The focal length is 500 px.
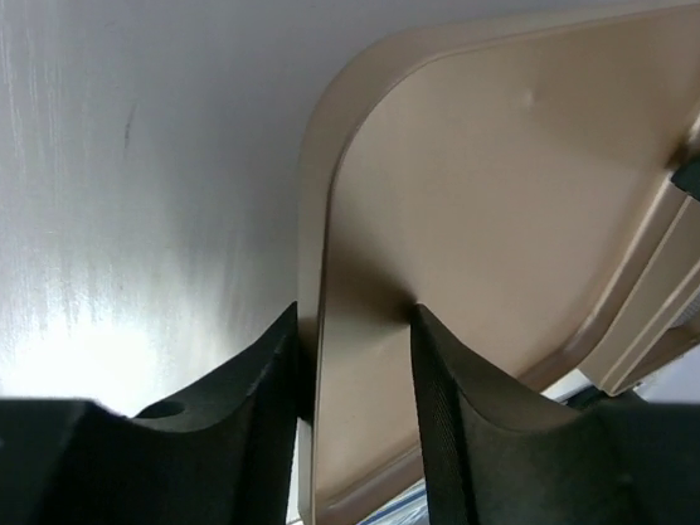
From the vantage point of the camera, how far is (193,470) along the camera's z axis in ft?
0.16

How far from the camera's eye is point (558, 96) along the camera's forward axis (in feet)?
0.46

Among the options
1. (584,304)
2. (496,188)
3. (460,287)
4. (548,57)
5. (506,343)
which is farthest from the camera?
(584,304)

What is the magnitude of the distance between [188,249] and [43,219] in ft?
0.13

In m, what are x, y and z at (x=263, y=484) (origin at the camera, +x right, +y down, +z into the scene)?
(-0.011, 0.029, 0.066)

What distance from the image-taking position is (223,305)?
0.17 metres

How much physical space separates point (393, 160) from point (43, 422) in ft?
0.32

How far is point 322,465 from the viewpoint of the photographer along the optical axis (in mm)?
179

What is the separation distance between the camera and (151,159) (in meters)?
0.12

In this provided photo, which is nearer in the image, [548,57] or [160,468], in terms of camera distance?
[160,468]

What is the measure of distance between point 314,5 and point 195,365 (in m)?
0.13

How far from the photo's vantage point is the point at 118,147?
118 millimetres

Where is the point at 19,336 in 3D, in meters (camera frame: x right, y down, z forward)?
(-0.089, 0.020, 0.136)

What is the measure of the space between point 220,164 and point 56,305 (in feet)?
0.19

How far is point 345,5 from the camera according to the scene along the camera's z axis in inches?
4.87

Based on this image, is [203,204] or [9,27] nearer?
[9,27]

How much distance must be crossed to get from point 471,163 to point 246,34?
0.07m

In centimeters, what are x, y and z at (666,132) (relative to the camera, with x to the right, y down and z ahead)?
(12.7, -5.2, 19.1)

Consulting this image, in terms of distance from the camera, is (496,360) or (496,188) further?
(496,360)

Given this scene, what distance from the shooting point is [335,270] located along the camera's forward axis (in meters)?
0.13

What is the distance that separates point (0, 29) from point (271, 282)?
104mm

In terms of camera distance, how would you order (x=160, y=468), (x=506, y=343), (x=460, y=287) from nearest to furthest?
(x=160, y=468) → (x=460, y=287) → (x=506, y=343)

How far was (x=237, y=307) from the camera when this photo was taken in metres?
0.17
